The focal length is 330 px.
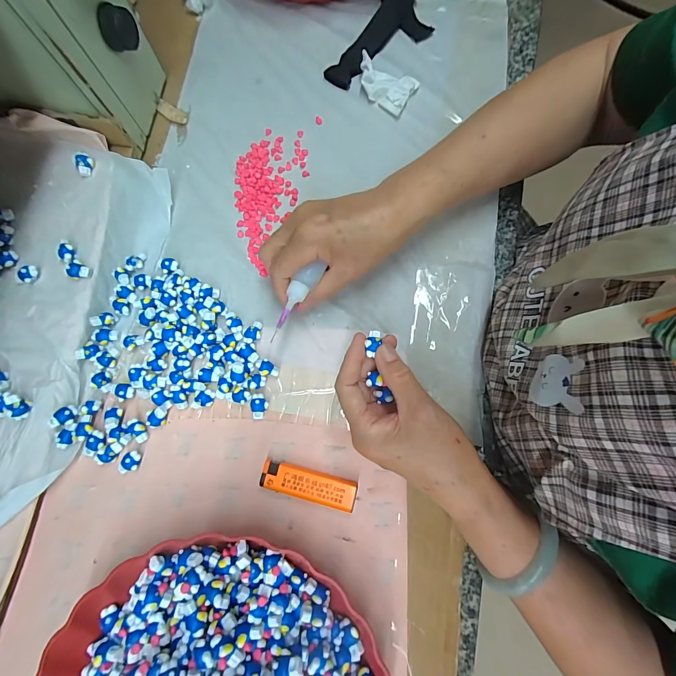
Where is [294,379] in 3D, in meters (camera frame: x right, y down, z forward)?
(-0.040, 0.038, 0.306)

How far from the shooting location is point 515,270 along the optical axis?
30.4 centimetres

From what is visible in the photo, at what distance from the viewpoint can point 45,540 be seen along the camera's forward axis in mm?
284

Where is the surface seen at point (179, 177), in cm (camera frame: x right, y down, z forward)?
(-16.8, -17.0, 35.5)

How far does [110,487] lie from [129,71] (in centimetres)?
39.4

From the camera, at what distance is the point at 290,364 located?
0.307 metres

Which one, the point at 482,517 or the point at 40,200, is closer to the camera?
the point at 482,517

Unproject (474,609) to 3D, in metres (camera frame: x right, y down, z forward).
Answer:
(0.111, 0.222, 0.273)

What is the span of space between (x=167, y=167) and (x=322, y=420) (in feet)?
1.026

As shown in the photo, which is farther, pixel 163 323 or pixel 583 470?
pixel 163 323

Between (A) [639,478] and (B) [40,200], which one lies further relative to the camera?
(B) [40,200]

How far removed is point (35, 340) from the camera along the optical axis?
303 mm

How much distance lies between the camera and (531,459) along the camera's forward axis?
217mm

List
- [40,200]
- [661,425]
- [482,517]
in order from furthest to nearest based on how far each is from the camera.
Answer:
[40,200] → [482,517] → [661,425]

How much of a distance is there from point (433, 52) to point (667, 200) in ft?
1.087

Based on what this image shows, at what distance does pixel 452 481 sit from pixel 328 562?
13.5 cm

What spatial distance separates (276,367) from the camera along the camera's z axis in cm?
30.5

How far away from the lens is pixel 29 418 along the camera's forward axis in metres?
0.287

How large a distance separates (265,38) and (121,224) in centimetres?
28.4

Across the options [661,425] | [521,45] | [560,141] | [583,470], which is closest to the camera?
[661,425]

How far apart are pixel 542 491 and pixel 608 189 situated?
0.634 feet

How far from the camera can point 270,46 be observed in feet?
1.296

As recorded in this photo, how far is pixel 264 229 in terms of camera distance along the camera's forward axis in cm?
33.9
